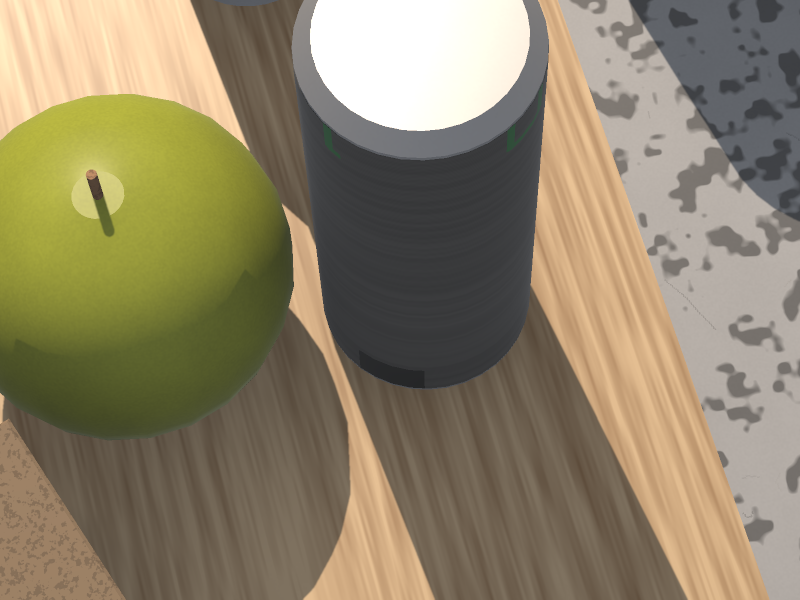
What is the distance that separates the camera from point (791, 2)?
61.7 centimetres

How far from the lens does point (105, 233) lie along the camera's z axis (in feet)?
1.662

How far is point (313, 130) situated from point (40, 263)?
7.9 cm

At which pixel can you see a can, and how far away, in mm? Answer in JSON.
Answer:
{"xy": [423, 177], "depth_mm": 460}

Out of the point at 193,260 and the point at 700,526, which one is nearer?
the point at 193,260

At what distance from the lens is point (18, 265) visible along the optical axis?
509mm

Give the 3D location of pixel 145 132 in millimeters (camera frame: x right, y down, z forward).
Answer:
(-59, -39, 521)

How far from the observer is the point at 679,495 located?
559 millimetres

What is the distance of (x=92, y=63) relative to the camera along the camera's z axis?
613 mm

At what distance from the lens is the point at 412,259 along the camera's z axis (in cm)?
49.7

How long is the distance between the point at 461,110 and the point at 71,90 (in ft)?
0.617

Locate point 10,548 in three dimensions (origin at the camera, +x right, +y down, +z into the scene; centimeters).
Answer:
(-8.4, 5.3, 48.4)

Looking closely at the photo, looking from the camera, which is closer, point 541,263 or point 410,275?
point 410,275

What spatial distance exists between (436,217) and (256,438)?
0.113 metres

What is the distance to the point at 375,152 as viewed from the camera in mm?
454

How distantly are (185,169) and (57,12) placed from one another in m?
0.123

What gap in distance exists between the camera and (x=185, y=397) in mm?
523
